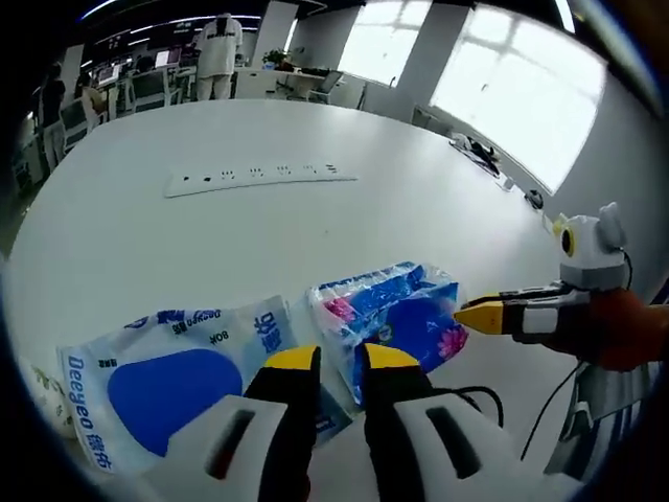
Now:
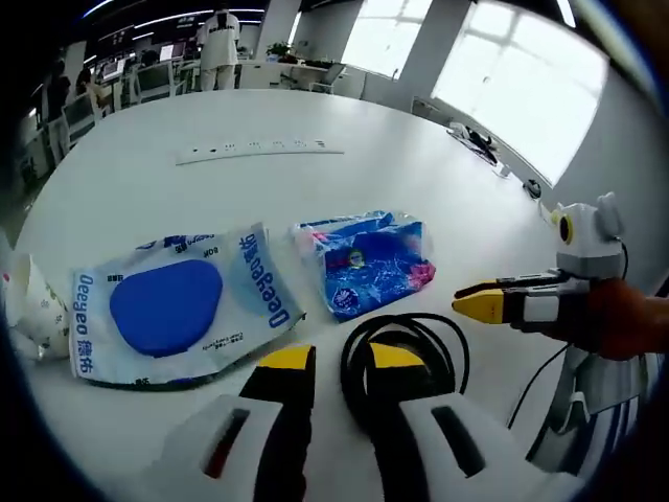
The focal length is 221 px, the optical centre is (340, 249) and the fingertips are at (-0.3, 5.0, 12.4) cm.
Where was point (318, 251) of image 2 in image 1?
[344, 336]
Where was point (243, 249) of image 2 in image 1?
[260, 334]
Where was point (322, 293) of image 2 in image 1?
[348, 382]
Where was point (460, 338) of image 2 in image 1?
[493, 397]
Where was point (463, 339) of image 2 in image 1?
[496, 397]
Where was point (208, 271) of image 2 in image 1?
[220, 363]
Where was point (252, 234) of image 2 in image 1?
[269, 313]
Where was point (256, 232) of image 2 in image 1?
[275, 311]
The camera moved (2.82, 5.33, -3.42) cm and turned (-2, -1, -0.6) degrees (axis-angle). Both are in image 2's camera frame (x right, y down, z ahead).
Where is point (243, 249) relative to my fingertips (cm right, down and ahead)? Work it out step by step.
Match in image 1: (260, 334)
Lens distortion: too large to triangulate
Depth by eye ≈ 17.5 cm
Right of the camera ≈ -8.3 cm
Down from the camera ≈ 0.0 cm
Offset = (right, down, depth) − fingertips = (-8.3, 0.0, 17.5) − (-0.3, 5.0, 12.4) = (-8.0, -5.0, 5.1) cm
Would closing now pinch that exact spot? no
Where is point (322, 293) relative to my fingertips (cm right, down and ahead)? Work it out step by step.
Match in image 1: (348, 382)
Lens distortion: too large to triangulate
Depth by eye ≈ 17.3 cm
Right of the camera = (x − centre x) × depth / focal length = (322 − 340) × 17.3 / 221 = -1.4 cm
Down from the camera = (y − centre y) × depth / focal length = (293 − 249) × 17.3 / 221 = 3.4 cm
Offset = (right, down, depth) − fingertips = (-1.4, 3.4, 17.3) − (-0.3, 5.0, 12.4) = (-1.1, -1.6, 4.9) cm
Would closing now pinch that exact spot? no
